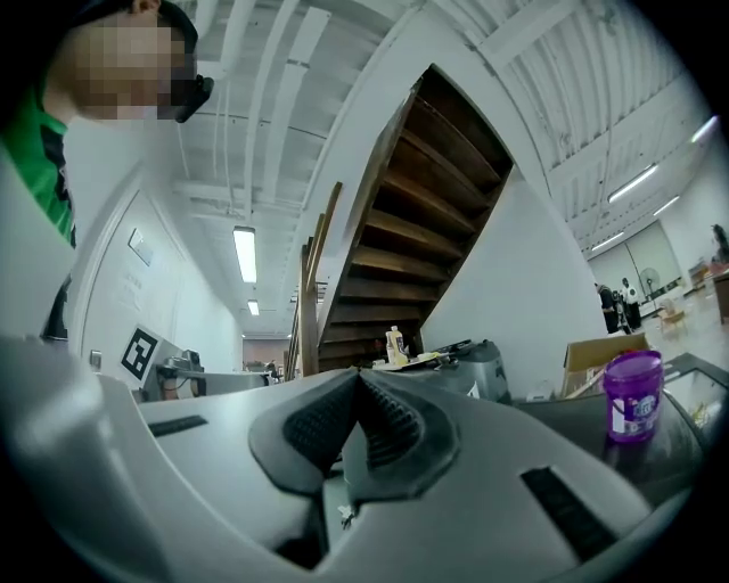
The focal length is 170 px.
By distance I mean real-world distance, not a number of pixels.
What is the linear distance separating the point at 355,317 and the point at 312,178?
3.896ft

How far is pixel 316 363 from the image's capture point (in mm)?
1444

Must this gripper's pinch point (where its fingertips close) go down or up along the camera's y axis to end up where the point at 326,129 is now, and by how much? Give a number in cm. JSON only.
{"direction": "up", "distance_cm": 117.4}

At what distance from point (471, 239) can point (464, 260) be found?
0.715 feet

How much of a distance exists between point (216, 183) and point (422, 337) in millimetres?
2523

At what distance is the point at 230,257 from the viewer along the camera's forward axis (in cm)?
213.1

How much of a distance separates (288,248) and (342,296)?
138.3 cm

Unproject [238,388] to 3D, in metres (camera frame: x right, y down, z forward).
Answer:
(-0.136, 0.112, 0.145)

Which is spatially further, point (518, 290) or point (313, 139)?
point (518, 290)

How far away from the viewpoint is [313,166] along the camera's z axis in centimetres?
123.1

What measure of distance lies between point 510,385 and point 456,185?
1.72 m

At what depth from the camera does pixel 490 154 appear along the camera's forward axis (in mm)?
1078

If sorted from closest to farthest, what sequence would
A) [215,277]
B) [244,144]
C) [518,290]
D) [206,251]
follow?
1. [244,144]
2. [518,290]
3. [206,251]
4. [215,277]

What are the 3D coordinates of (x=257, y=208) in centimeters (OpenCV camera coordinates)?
(-107.2, -78.2, 149.2)

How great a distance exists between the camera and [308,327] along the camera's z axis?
1551mm

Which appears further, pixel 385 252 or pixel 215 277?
pixel 215 277

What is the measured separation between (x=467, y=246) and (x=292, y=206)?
1696 mm

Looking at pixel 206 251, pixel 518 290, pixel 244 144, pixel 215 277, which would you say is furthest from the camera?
pixel 215 277

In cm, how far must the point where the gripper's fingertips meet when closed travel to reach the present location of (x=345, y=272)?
107.2

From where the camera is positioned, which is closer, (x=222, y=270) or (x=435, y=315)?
(x=435, y=315)

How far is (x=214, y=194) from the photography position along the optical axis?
949mm

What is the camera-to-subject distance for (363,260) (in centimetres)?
119.2

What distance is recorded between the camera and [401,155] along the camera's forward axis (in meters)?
0.88

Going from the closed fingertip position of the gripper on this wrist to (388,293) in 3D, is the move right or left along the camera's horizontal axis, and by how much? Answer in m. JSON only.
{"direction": "right", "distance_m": 0.231}

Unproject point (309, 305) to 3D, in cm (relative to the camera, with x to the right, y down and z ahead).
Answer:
(-53.5, 19.5, 163.1)

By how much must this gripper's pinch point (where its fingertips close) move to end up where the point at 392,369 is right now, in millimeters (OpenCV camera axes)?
(151, 368, 698)

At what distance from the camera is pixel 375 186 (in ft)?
2.88
